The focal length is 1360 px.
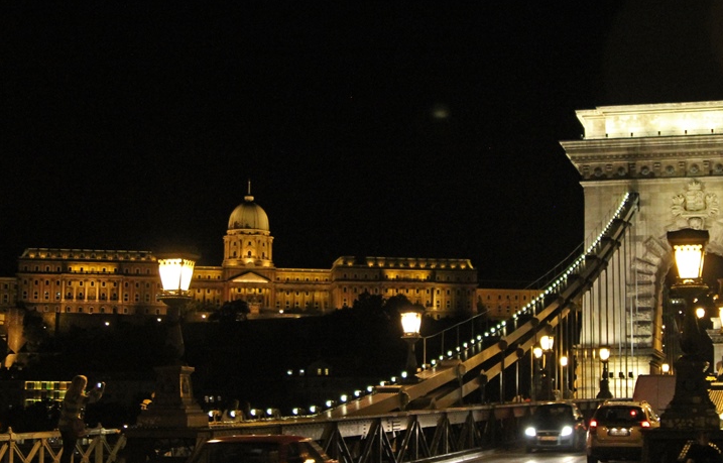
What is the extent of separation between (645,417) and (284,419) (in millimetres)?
6924

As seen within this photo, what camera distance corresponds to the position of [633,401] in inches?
1056

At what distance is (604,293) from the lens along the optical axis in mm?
54583

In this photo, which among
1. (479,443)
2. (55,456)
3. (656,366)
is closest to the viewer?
(55,456)

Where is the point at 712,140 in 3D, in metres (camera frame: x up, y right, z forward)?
(3.72, 14.39, 55.44)

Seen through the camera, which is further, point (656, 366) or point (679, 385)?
point (656, 366)

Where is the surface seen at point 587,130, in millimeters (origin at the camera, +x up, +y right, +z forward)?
(4333, 9701, 58291)

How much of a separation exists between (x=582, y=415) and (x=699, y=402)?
937 inches

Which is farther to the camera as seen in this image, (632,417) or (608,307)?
(608,307)

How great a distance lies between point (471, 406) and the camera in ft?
107

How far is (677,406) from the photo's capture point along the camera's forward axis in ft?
49.0

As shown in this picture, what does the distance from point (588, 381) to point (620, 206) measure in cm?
760

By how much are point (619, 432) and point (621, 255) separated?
100 ft

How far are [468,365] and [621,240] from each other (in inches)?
681

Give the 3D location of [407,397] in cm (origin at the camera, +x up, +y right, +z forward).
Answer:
(-401, 112, 3293)

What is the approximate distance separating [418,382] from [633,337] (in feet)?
65.8

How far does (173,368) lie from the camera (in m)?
17.7

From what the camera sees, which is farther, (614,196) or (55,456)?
(614,196)

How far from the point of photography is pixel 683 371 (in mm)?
15079

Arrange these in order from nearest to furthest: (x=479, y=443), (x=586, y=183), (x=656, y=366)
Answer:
(x=479, y=443), (x=656, y=366), (x=586, y=183)

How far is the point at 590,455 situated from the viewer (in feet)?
84.6

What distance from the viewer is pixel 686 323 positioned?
15.6m

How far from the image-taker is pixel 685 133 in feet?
184
